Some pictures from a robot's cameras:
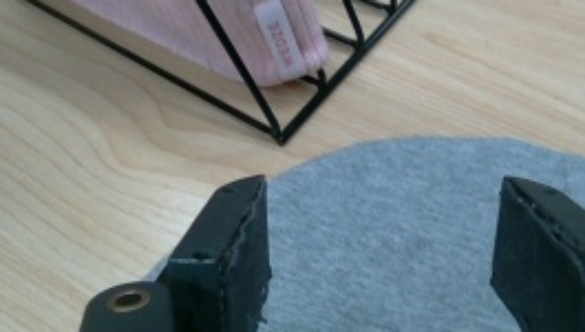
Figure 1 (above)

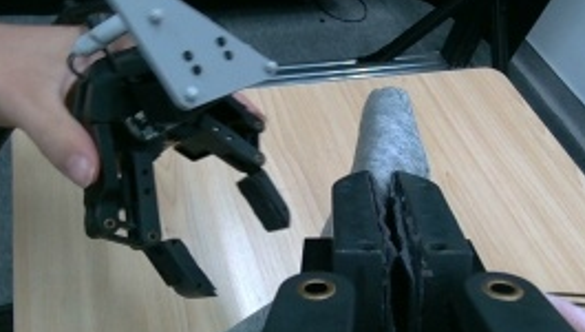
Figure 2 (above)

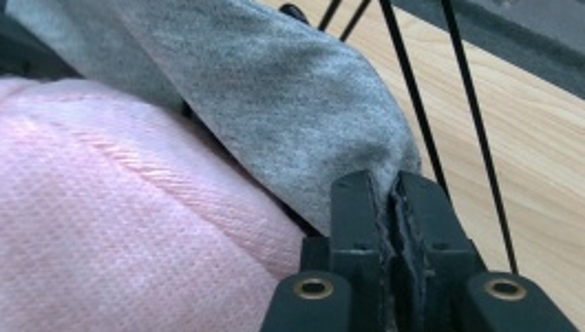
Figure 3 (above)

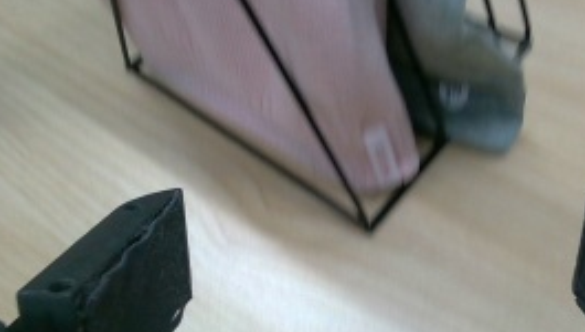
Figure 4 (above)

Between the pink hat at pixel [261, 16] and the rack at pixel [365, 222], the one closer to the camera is the pink hat.
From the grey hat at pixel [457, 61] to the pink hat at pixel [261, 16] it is 9 centimetres.
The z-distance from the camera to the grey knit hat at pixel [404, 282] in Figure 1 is 16 centimetres.
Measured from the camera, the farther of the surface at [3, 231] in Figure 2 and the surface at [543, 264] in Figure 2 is the surface at [3, 231] in Figure 2.
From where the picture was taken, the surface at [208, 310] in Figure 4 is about 21 centimetres away.
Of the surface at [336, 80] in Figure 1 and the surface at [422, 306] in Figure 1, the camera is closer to the surface at [422, 306] in Figure 1.
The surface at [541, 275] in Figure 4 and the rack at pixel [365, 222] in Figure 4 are 8 centimetres apart.
